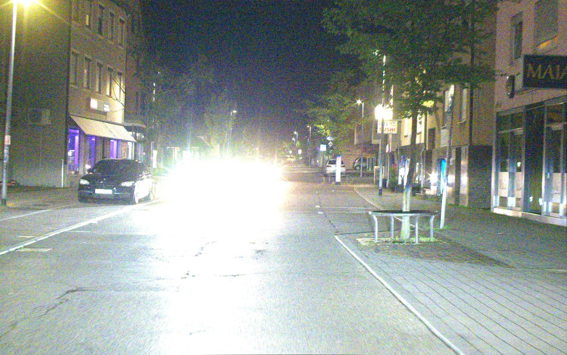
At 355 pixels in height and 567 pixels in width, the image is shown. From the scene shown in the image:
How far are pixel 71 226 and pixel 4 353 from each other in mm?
14752

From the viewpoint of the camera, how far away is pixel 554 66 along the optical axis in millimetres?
21882

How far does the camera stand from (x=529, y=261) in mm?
15636

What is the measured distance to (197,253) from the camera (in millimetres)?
17270

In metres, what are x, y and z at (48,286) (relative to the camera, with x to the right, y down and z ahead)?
(-2.84, 1.36, 12.32)

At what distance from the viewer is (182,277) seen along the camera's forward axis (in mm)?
13667

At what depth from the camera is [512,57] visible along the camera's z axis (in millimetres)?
29298

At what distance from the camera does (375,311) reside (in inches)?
422

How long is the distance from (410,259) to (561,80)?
770 centimetres

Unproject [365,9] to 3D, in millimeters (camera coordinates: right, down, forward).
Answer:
(1580, -3097, 19170)

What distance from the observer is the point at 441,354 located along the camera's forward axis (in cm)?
830

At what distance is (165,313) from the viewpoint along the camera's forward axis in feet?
33.9

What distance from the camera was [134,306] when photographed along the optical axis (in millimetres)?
10922

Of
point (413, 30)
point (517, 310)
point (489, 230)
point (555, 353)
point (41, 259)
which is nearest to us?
point (555, 353)

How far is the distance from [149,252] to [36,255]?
1.87 m

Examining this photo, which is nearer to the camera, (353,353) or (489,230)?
(353,353)

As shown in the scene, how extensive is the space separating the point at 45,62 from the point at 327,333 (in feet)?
121

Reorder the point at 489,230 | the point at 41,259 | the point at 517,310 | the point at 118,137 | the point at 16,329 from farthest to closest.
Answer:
the point at 118,137
the point at 489,230
the point at 41,259
the point at 517,310
the point at 16,329

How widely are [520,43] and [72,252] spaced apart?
1630 centimetres

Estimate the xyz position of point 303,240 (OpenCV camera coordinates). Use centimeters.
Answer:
(44, 133, 2026)

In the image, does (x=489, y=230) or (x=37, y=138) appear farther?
(x=37, y=138)

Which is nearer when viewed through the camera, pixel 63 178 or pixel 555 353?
pixel 555 353

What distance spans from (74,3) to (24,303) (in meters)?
34.7
